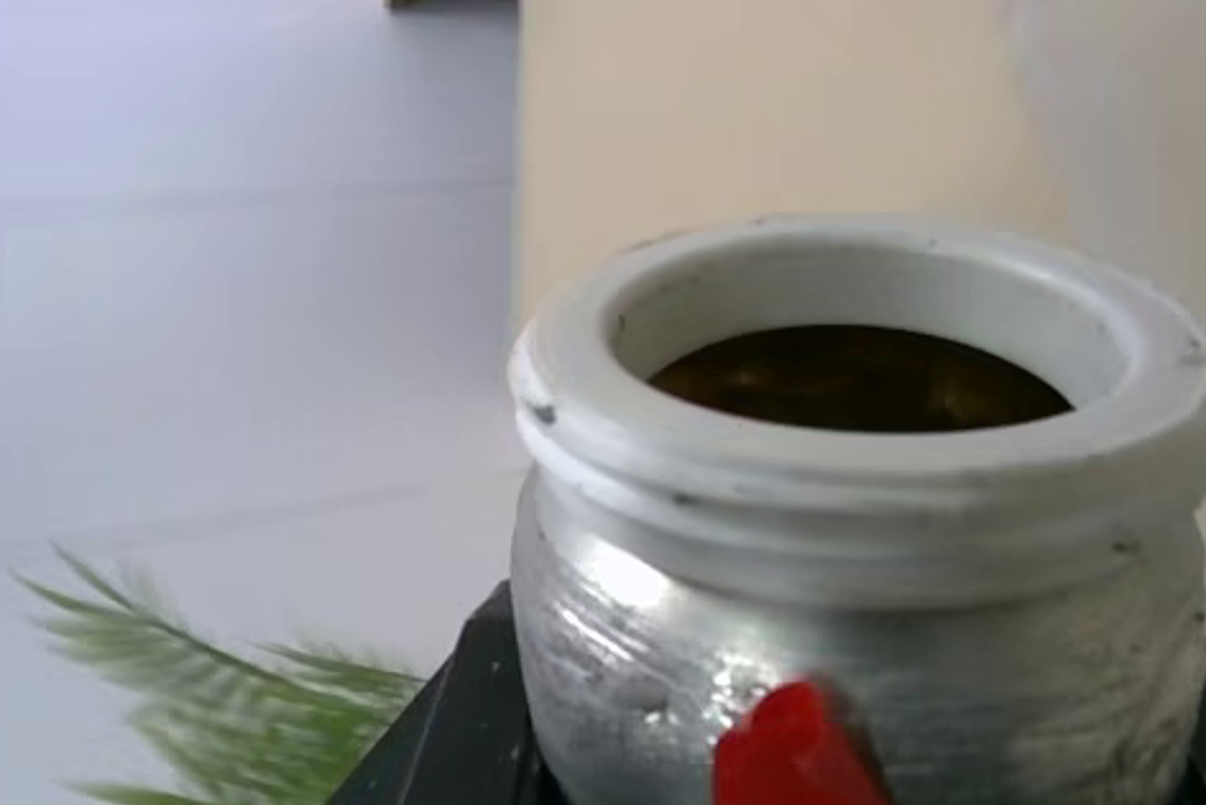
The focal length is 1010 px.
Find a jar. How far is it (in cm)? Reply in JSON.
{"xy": [987, 589], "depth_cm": 5.3}
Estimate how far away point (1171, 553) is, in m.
0.058
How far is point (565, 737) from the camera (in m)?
0.062
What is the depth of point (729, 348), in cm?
7.0
